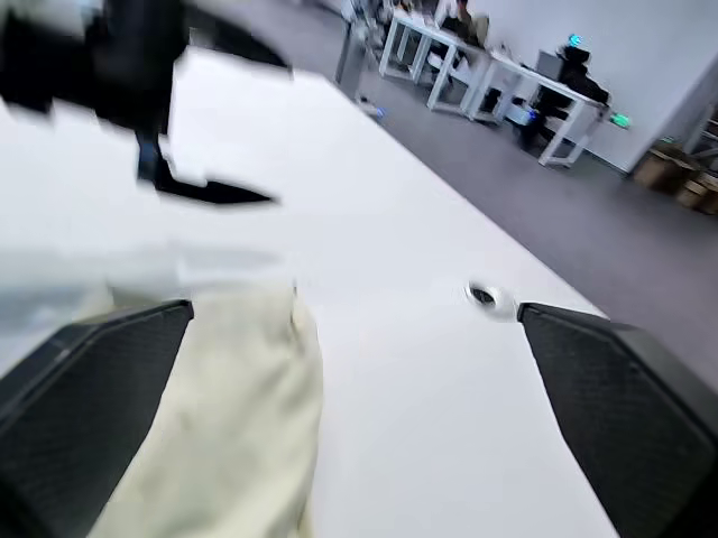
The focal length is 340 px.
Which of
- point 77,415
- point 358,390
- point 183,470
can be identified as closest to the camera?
point 77,415

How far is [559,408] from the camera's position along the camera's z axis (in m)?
0.080

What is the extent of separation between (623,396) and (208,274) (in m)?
0.264

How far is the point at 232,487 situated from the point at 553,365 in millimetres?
159

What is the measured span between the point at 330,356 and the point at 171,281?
0.128m

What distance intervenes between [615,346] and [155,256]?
0.944 feet

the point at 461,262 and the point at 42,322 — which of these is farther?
the point at 461,262

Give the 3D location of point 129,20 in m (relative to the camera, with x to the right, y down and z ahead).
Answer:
(-0.111, -0.130, 0.163)

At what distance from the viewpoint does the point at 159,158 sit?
0.670ft

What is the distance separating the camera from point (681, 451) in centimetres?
4.9

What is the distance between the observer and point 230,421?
0.190 metres

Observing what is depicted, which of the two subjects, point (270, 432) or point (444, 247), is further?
point (444, 247)

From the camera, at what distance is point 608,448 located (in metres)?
0.064

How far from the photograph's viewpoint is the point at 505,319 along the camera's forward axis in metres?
0.332

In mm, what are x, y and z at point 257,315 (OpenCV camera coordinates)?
(-75, 20, 251)

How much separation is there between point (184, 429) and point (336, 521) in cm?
9.1

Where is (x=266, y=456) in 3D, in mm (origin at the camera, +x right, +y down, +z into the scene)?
(-49, 90, 182)

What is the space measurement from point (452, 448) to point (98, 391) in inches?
8.17

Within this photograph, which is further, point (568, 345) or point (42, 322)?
point (42, 322)

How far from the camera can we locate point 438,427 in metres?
0.227

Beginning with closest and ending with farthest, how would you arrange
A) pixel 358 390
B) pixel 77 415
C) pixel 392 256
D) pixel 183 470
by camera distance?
pixel 77 415
pixel 183 470
pixel 358 390
pixel 392 256

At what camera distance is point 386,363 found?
25.4cm

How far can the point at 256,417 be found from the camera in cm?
19.5
